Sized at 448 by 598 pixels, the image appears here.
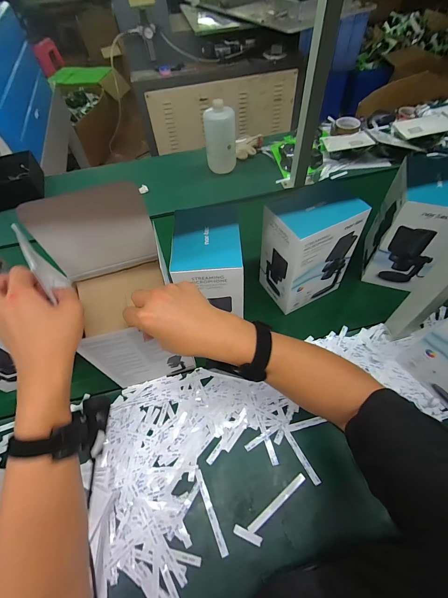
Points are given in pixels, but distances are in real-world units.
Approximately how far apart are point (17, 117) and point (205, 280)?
1.373 meters

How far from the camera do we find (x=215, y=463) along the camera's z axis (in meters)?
0.492

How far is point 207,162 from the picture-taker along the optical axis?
0.983m

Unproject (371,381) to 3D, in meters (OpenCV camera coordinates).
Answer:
(0.195, 0.109, 0.377)

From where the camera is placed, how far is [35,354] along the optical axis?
0.298 m

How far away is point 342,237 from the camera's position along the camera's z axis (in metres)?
0.518

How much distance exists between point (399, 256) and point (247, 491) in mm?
543

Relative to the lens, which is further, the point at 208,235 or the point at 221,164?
the point at 221,164

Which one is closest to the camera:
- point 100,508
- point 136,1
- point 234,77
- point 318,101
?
point 100,508

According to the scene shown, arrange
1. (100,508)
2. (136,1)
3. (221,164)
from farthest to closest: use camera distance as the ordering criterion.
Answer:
1. (136,1)
2. (221,164)
3. (100,508)

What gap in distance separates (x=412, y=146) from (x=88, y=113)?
7.391 ft

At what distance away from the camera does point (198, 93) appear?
5.706ft

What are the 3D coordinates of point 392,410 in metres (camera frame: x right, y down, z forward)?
(0.193, 0.128, 0.327)

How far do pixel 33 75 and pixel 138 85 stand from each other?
1.730ft

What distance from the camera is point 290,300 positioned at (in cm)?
61.9

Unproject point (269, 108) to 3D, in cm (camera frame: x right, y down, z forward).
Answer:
(29.4, -124.5, 186.4)

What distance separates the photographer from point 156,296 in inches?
13.38

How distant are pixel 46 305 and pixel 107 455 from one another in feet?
1.076

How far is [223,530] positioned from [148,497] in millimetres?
131

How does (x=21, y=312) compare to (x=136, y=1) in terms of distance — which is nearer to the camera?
(x=21, y=312)

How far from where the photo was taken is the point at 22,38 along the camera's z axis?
146.1 cm

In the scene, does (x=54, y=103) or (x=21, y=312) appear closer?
(x=21, y=312)

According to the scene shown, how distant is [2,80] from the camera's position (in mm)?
1176
